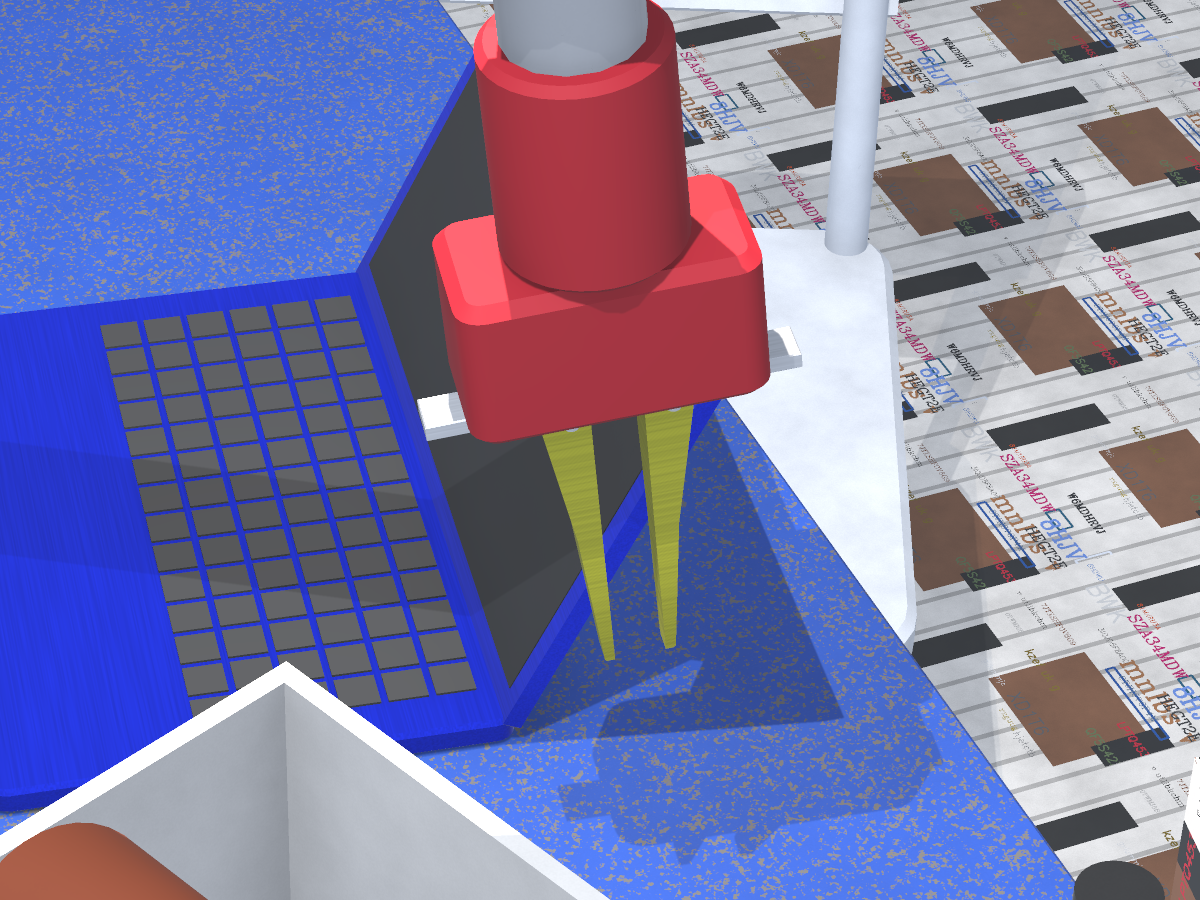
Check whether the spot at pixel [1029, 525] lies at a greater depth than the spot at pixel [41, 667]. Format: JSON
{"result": true}
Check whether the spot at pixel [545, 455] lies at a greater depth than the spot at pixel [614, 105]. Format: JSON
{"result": true}
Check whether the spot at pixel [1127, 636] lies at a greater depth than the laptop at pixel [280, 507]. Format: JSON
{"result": true}
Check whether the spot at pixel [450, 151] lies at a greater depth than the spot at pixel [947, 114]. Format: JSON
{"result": false}
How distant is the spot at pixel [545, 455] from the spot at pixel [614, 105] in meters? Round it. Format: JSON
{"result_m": 0.4}
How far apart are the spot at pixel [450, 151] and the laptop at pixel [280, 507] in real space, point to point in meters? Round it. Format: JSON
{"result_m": 0.2}
